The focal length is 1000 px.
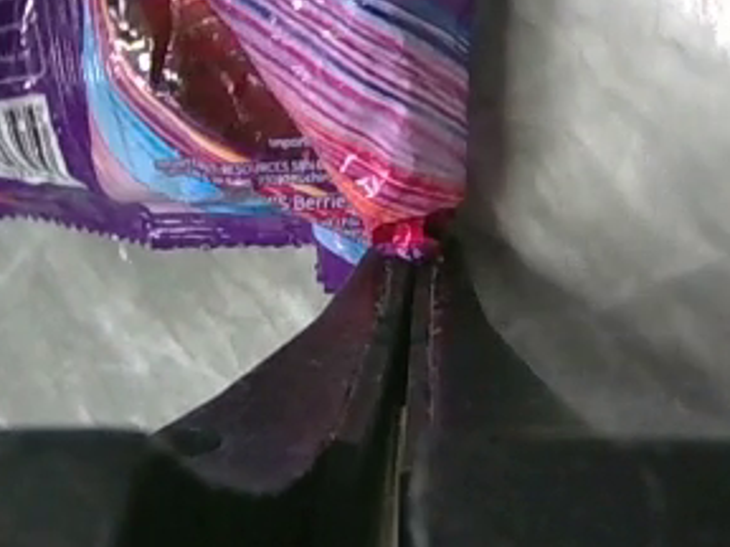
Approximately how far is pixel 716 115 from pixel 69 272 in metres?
0.146

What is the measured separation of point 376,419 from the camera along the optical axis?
0.085 metres

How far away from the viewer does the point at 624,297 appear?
13.4 cm

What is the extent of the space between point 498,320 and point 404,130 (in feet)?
0.131

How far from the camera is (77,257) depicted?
8.42 inches

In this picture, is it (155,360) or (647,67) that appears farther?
(155,360)

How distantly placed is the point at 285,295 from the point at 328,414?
3.69 inches

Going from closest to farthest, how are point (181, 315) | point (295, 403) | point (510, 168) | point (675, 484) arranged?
point (675, 484)
point (295, 403)
point (510, 168)
point (181, 315)

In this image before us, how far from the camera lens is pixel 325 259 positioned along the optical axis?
0.148m

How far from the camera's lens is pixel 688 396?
0.134 m

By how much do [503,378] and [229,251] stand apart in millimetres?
100

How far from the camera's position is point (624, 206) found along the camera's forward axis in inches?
5.10

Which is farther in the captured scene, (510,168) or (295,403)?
(510,168)

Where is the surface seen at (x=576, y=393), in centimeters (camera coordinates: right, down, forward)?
(3.1, 1.7, 14.5)

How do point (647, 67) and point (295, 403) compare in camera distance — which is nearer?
point (295, 403)

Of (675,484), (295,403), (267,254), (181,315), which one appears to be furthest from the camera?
(181,315)

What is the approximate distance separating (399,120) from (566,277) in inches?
1.41

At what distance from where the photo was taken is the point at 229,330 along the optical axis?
0.624 ft

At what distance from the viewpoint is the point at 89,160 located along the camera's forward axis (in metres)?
0.154

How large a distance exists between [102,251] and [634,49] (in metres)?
0.124

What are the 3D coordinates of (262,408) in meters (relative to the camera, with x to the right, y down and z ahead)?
(-0.008, 0.011, 0.086)

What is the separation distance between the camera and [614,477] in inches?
1.31

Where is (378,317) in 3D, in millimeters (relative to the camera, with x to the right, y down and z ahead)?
(2, 5, 108)
